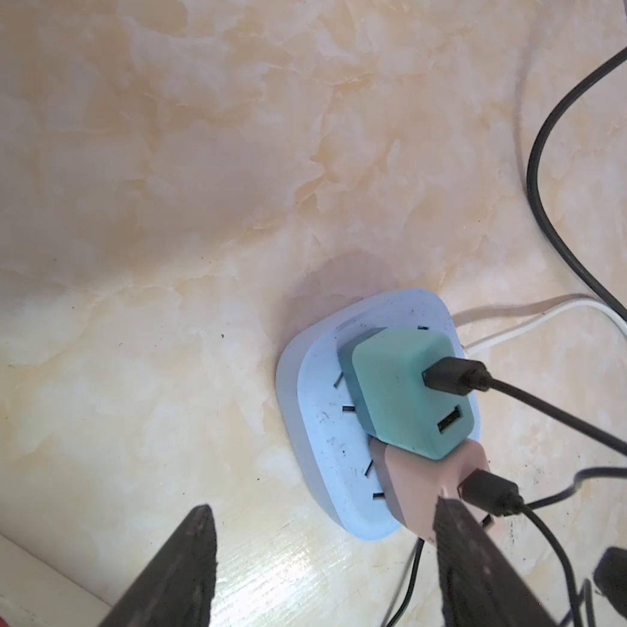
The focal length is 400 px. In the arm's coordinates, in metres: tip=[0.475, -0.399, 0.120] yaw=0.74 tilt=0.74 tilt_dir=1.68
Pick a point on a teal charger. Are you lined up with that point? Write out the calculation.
Teal charger: at (419, 418)
Spot straight below the gripper: (215, 444)
Gap right in the image ≈ 0.056 m
Gap up in the image ≈ 0.017 m
Image right, in the arm's axes = (cos(yaw), sin(yaw)) = (cos(0.74), sin(0.74)) = (0.738, 0.674)
Image up, in the arm's axes = (-sin(yaw), cos(yaw)) = (-0.674, 0.738)
Move = gap right * image right + gap up * image up = 0.056 * (0.738, 0.674) + 0.017 * (-0.674, 0.738) = (0.030, 0.050) m
Target = tip + move = (0.475, -0.399) + (0.030, 0.050) = (0.505, -0.349) m
Distance to move = sqrt(0.030^2 + 0.050^2) = 0.058 m
Lined up (within 0.02 m)? 0.058 >= 0.02, so no
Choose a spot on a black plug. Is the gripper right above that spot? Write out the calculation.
Black plug: at (455, 375)
Spot straight below the gripper: (215, 444)
Gap right in the image ≈ 0.060 m
Gap up in the image ≈ 0.032 m
Image right, in the arm's axes = (cos(yaw), sin(yaw)) = (cos(0.74), sin(0.74)) = (0.738, 0.674)
Image up, in the arm's axes = (-sin(yaw), cos(yaw)) = (-0.674, 0.738)
Move = gap right * image right + gap up * image up = 0.060 * (0.738, 0.674) + 0.032 * (-0.674, 0.738) = (0.023, 0.064) m
Target = tip + move = (0.475, -0.399) + (0.023, 0.064) = (0.498, -0.335) m
Distance to move = sqrt(0.023^2 + 0.064^2) = 0.068 m
Lined up (within 0.02 m)? 0.068 >= 0.02, so no
